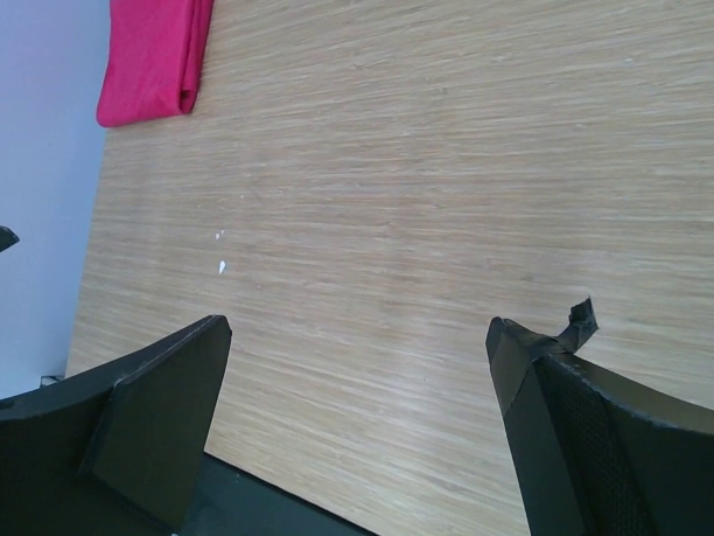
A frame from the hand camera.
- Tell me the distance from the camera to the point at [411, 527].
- Roughly 39.3 centimetres
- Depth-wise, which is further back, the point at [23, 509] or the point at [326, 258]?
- The point at [326, 258]
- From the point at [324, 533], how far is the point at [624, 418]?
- Roughly 43.8 centimetres
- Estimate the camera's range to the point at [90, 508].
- Roughly 7.8 centimetres
